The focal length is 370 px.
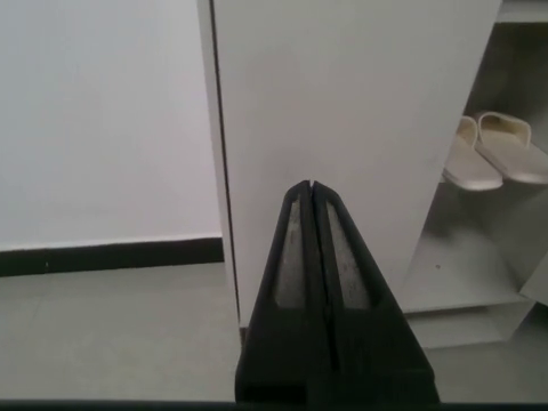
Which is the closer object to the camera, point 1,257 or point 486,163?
point 486,163

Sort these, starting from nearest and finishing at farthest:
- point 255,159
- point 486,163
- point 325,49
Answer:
point 325,49
point 255,159
point 486,163

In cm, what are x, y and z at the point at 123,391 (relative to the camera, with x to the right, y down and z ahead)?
(-28.9, 35.7, 71.3)

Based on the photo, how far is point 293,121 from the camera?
39.3 cm

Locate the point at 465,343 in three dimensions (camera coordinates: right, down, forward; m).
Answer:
(0.407, 0.293, 0.778)

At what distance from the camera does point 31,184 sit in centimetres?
76.4

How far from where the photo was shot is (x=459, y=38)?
0.36 m

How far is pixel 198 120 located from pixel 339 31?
425 mm

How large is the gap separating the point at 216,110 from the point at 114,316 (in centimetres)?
64.6

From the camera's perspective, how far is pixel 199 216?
33.81 inches

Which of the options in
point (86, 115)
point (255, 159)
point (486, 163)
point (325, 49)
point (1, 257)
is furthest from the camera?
point (1, 257)

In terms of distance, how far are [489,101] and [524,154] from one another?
0.673 feet

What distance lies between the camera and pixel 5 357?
2.499ft

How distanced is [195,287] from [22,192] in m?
0.41

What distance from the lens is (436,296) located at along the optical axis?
27.54 inches

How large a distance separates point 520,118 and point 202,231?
700 millimetres

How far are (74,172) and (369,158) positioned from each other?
604 mm

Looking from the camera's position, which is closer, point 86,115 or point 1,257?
point 86,115

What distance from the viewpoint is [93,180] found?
772 mm

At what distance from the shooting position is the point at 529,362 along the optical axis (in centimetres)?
76.8

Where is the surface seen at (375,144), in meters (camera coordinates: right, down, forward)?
(0.116, -0.070, 0.428)

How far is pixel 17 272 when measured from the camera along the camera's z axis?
0.88m

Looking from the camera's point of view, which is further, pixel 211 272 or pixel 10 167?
pixel 211 272
